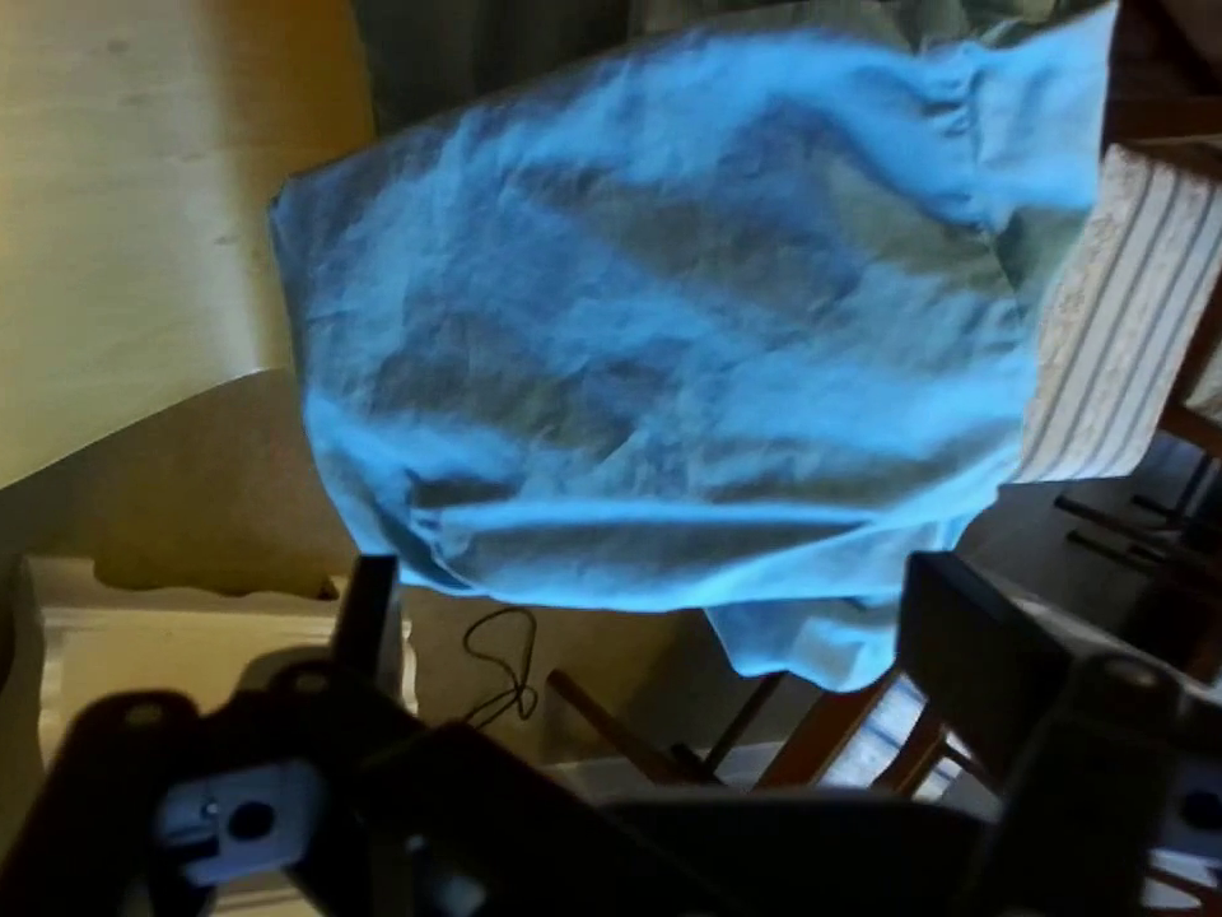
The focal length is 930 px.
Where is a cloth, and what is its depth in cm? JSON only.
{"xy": [668, 282], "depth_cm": 30.6}
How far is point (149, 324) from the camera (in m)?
0.550
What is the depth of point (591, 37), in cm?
34.7
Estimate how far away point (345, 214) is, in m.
0.353
